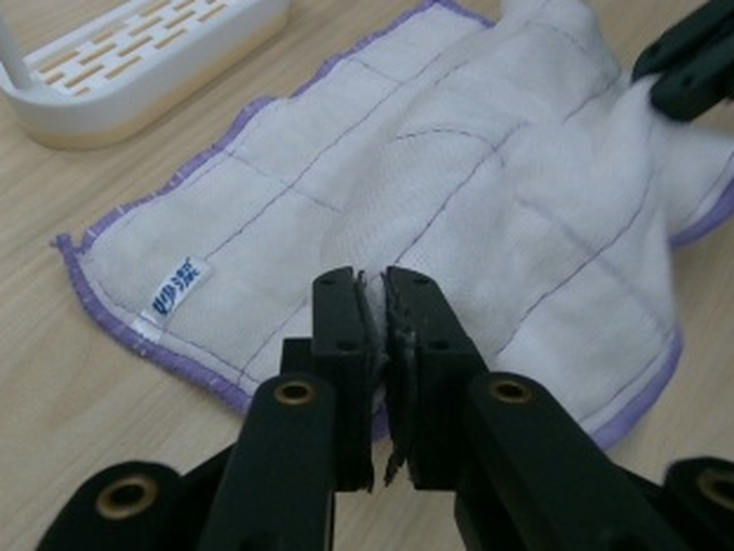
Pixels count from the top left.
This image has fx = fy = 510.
Taking 8 cm as the threshold, is the little blue tag at (x=177, y=279) beyond it from the camera? Yes or no?
=> yes
How much distance separates the camera from the cloth at (x=419, y=191)? [centimetres] No need to be exact.
=> roughly 15 cm
How far off is the rack at (x=144, y=62) from whoever took this picture? [centimetres] No need to be exact.
=> roughly 22 cm
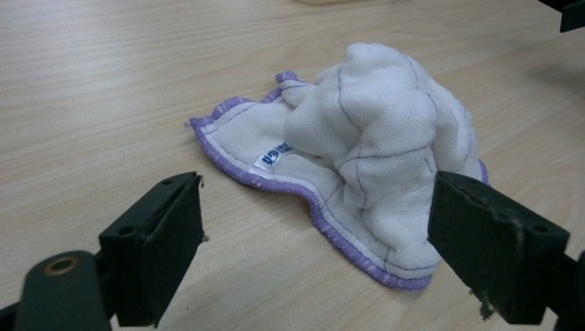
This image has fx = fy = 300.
Taking 20 cm as the threshold, is the cloth at (x=366, y=151) beyond it from the camera? Yes or no?
=> no
How much distance separates the camera from the spot at (x=342, y=276)? [centimetres] No need to be exact.
=> roughly 14 cm
How far off is the spot at (x=403, y=88) from whoever took this picture? [centimetres] No need to be exact.
=> roughly 14 cm
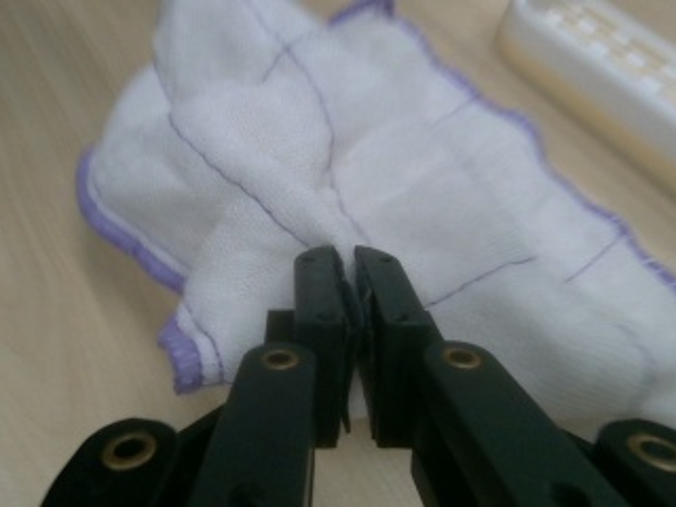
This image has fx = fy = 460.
Taking 10 cm as the threshold, is the rack at (x=634, y=100) beyond it from the camera? Yes or no?
=> yes
How much distance separates the camera from the cloth at (x=360, y=159)? [centimetres] No need to be exact.
=> roughly 19 cm
How far off is the spot at (x=613, y=216) from whoever took this picture? [centimetres] No need to be exact.
=> roughly 21 cm
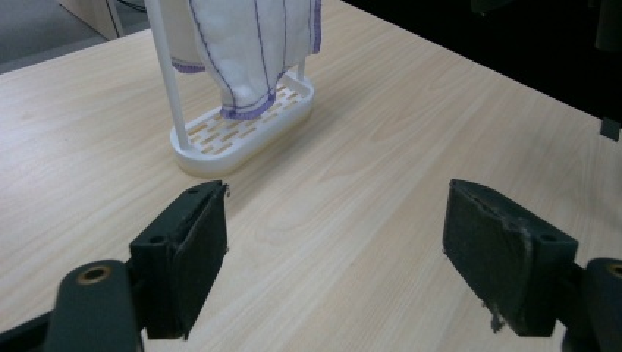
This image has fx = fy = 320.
Taking 38 cm as the threshold, is the cloth at (x=244, y=50) beyond it from the camera? Yes or no?
=> no
How much distance separates the camera from the spot at (x=107, y=56)? [centimetres] No need to be exact.
=> roughly 39 cm
How far off is the spot at (x=452, y=239) from whoever took this picture? [centimetres] No need to be exact.
=> roughly 9 cm
